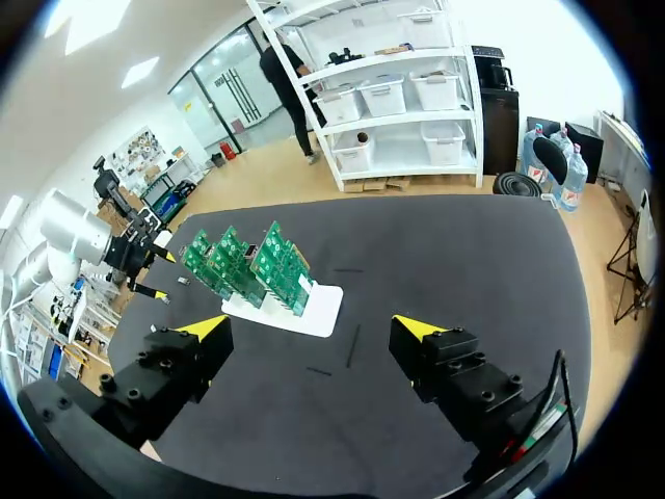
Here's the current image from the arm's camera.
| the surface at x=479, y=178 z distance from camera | 1.21 m |
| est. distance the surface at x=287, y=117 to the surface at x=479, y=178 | 3.10 m |
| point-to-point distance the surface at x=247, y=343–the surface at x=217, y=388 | 0.10 m |
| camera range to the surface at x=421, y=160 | 1.41 m |
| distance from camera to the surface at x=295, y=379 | 0.25 m |
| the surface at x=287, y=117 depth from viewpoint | 3.25 m |
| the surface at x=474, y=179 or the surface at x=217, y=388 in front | the surface at x=217, y=388 |
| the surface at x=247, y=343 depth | 0.31 m |
